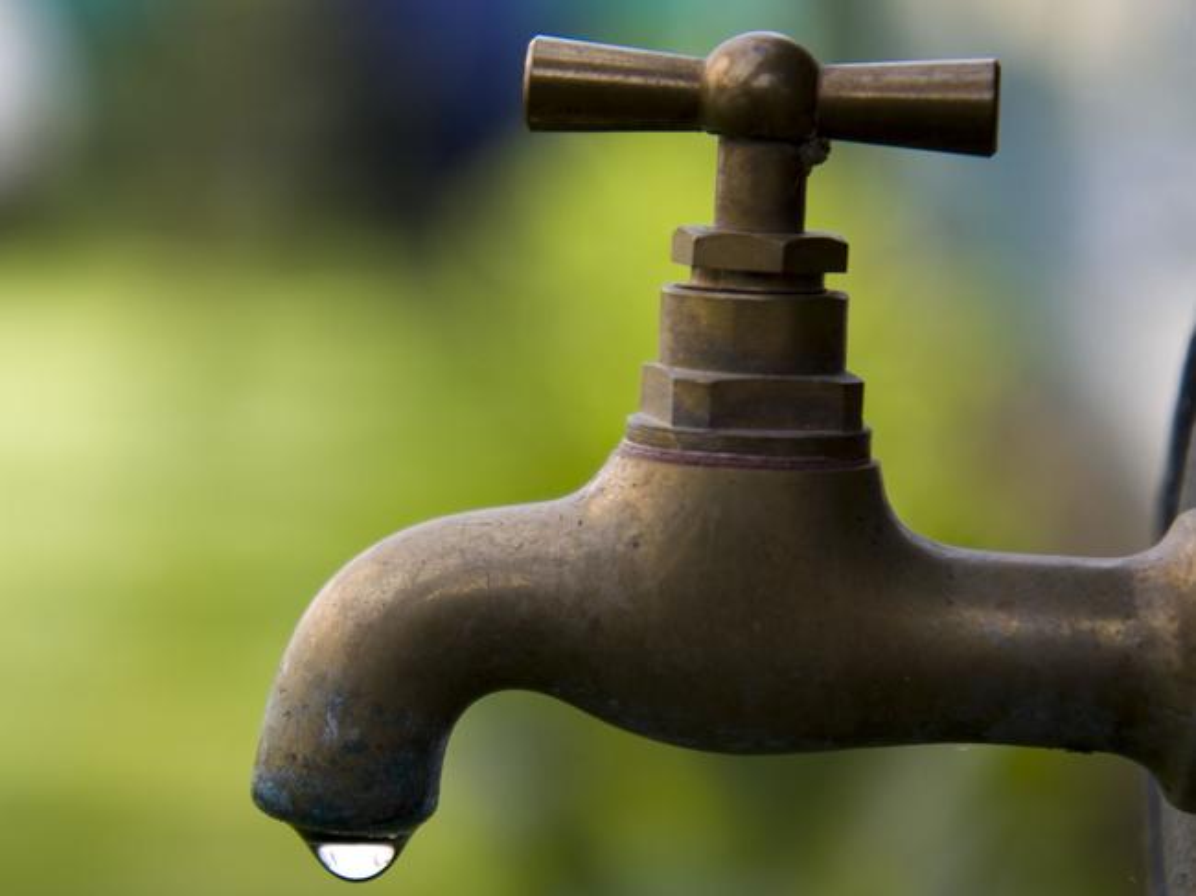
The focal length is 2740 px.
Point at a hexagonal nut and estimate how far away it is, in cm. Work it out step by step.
Location: (751, 400)
Opposite edges: (641, 396), (862, 407)
Size in the image = sqrt((862 - 641)^2 + (407 - 396)^2) = 221 px
True size: about 2.8 cm
Distance from the camera = focal length * true size / size in the image = 2740 * 2.8 / 221 = 34.7 cm
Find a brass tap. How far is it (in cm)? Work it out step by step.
Location: (733, 512)
Opposite edges: (254, 799), (990, 151)
Size in the image = sqrt((990 - 254)^2 + (799 - 151)^2) = 981 px
True size: about 12.3 cm
Distance from the camera = focal length * true size / size in the image = 2740 * 12.3 / 981 = 34.4 cm
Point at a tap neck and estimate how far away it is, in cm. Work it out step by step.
Location: (753, 330)
Opposite edges: (749, 462), (760, 142)
Size in the image = sqrt((760 - 749)^2 + (462 - 142)^2) = 320 px
True size: about 4.0 cm
Distance from the camera = focal length * true size / size in the image = 2740 * 4.0 / 320 = 34.2 cm
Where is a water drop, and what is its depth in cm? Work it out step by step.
Location: (356, 856)
Opposite edges: (311, 850), (396, 856)
Size in the image = sqrt((396 - 311)^2 + (856 - 850)^2) = 85 px
True size: about 1.1 cm
Distance from the camera = focal length * true size / size in the image = 2740 * 1.1 / 85 = 35.5 cm
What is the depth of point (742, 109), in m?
0.333
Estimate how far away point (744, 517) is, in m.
0.339
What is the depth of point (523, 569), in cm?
34.3
